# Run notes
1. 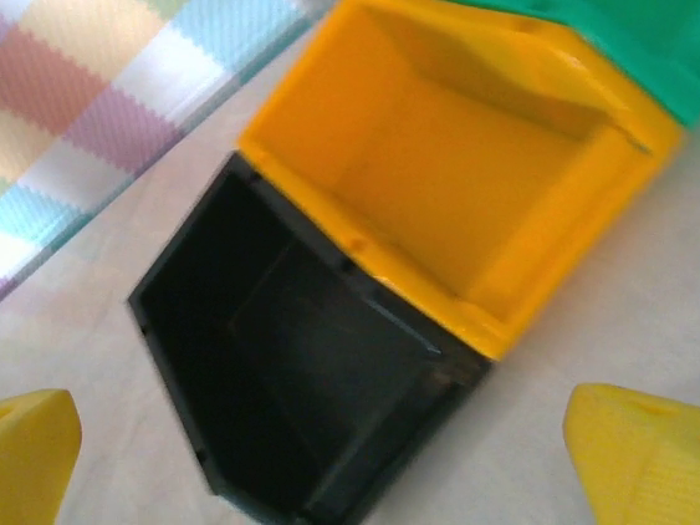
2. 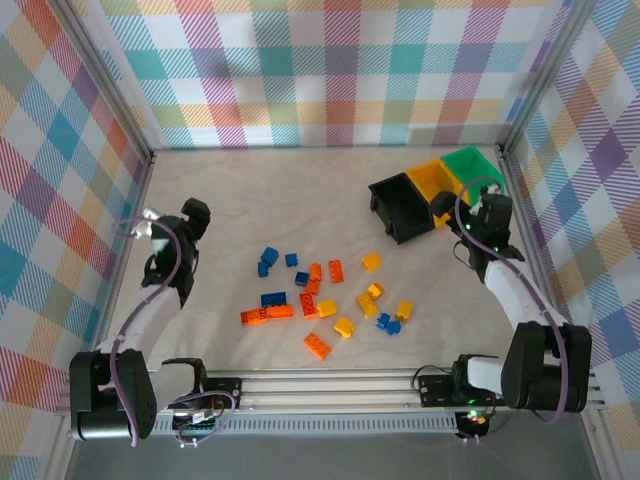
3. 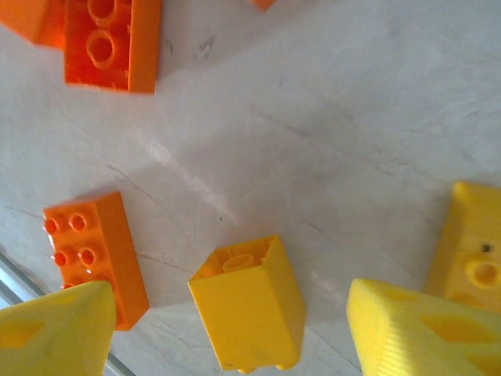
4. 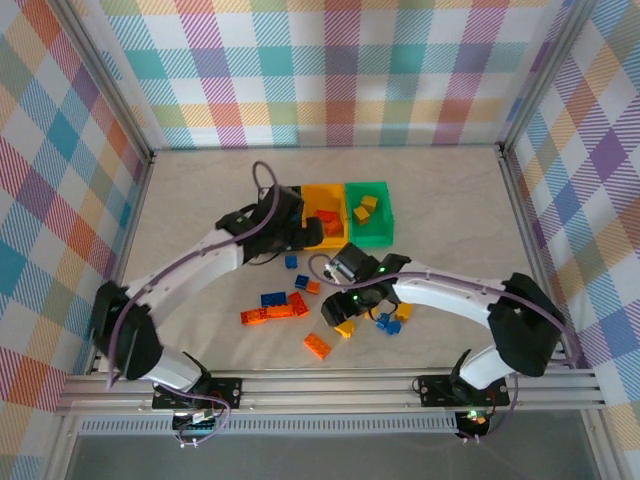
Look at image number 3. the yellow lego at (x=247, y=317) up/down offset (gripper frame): down 0.030 metres
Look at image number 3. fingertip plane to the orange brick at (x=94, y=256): 0.049 metres
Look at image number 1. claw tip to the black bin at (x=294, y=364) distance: 0.222 metres
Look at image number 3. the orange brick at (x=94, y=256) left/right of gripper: left
